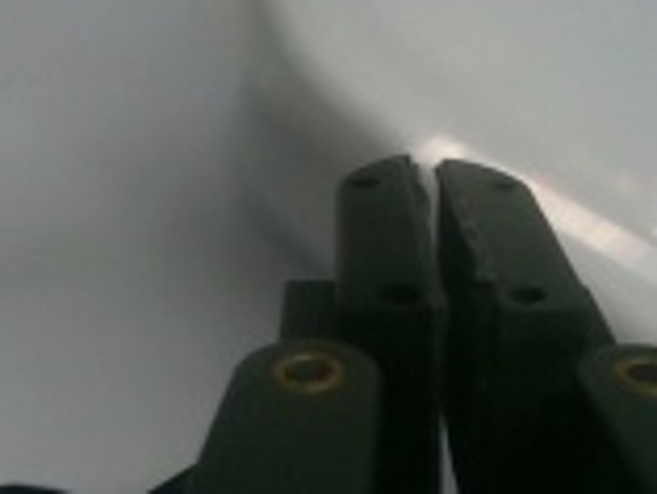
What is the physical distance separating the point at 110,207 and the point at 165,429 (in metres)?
0.04

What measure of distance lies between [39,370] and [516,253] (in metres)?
0.10

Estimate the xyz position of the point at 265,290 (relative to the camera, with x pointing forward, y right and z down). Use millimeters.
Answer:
(171, -12, 8)

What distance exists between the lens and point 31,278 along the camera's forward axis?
162 mm

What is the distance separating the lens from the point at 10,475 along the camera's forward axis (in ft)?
0.50

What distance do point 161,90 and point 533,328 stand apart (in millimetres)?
114

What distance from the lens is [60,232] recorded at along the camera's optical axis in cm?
16.6

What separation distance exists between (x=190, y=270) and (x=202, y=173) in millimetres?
20

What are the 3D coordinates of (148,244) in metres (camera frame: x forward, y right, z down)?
(0.168, -0.033, 0.000)

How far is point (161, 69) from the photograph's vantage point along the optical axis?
0.18 m

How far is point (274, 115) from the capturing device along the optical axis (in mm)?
179

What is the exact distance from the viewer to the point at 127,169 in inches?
6.79

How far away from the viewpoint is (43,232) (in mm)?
165

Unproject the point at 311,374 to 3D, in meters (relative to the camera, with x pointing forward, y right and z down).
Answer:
(0.082, -0.001, 0.012)

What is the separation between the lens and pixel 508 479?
8.4 centimetres

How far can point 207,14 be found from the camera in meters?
0.19
